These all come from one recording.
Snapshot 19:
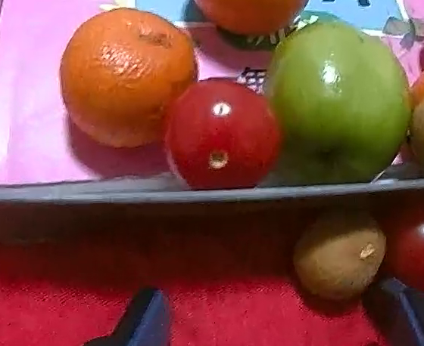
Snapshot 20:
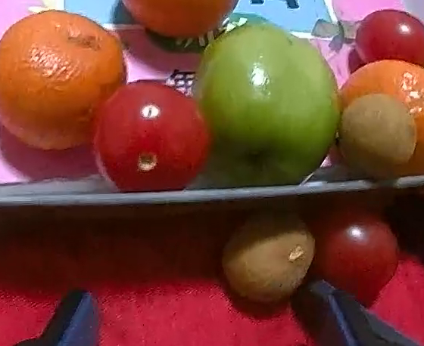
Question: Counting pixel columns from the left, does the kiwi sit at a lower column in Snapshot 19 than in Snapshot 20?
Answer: no

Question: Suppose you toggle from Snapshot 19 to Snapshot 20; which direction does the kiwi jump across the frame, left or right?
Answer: left

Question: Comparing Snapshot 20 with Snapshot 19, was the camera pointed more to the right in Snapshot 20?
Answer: yes

